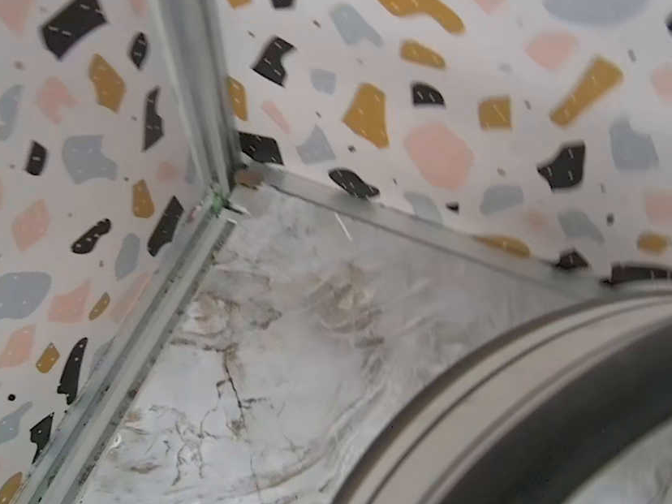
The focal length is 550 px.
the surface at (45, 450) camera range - 16.5 inches
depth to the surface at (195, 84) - 18.4 inches
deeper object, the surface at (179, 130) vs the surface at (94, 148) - the surface at (179, 130)
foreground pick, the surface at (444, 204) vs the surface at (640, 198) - the surface at (640, 198)
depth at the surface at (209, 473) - 14.4 inches
